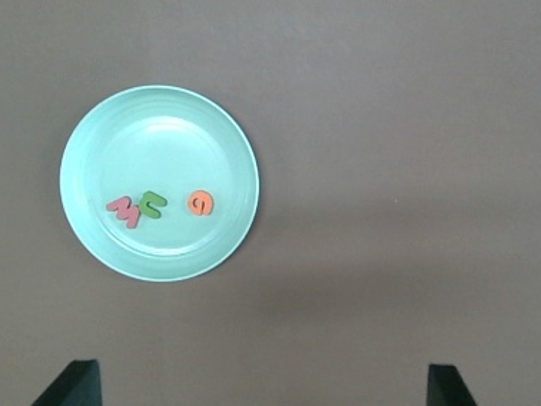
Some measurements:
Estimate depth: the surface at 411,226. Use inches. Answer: 22.7 inches
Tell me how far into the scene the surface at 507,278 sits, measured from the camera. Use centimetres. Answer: 57.7 centimetres
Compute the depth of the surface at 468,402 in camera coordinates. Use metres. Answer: 0.126 metres
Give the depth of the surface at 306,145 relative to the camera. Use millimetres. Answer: 569 millimetres
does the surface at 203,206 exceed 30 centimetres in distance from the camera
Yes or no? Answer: yes
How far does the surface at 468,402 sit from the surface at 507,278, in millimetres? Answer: 498 millimetres
